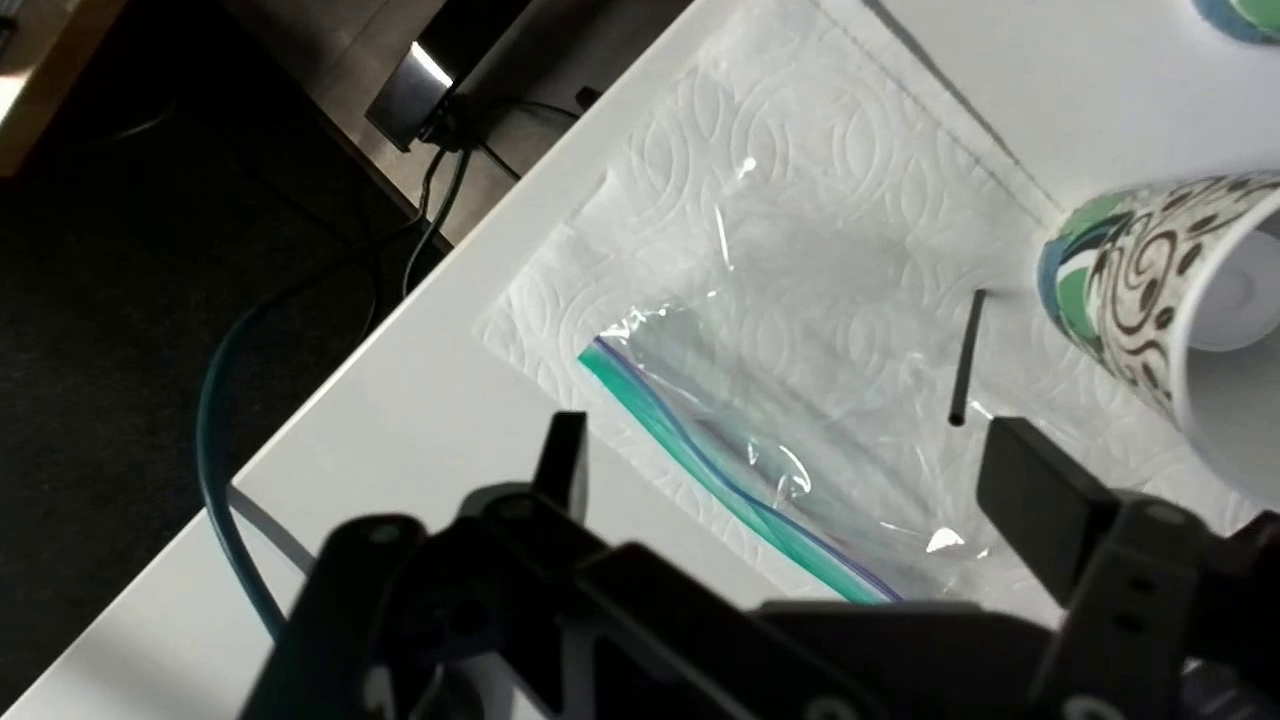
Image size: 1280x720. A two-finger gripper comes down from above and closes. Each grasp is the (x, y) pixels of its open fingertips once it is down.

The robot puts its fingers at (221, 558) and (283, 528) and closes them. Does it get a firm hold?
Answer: Yes

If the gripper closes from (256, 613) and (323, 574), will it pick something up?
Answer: Yes

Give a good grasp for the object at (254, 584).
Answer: [[216, 563], [289, 525]]

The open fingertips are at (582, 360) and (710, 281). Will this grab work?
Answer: No

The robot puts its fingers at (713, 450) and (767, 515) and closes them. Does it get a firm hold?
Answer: No

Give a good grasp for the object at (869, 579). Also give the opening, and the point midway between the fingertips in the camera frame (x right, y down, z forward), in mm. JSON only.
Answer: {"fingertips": [[711, 512], [771, 453]], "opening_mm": 37, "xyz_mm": [40, 50, 306]}

